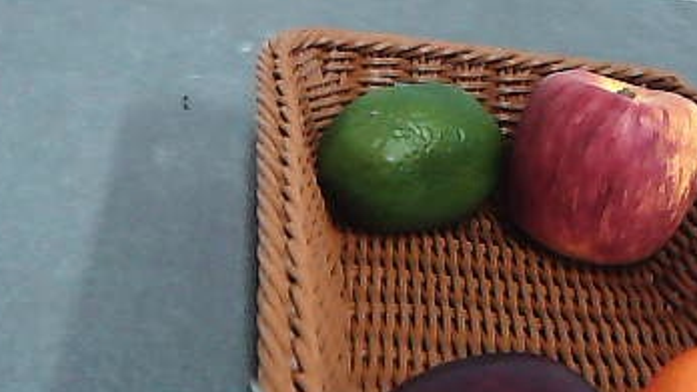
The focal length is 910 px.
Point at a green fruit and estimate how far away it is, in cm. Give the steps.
Location: (411, 153)
Edges: (319, 157), (501, 157)
Span in the image = 501 - 319 = 182 px
Actual span ≈ 7.2 cm
Distance = focal length * actual span / span in the image = 910 * 7.2 / 182 = 36.0 cm
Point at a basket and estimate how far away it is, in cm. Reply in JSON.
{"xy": [363, 311], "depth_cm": 32.0}
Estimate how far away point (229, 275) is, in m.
0.347
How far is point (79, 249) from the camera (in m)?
0.349
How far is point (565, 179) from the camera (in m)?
0.336
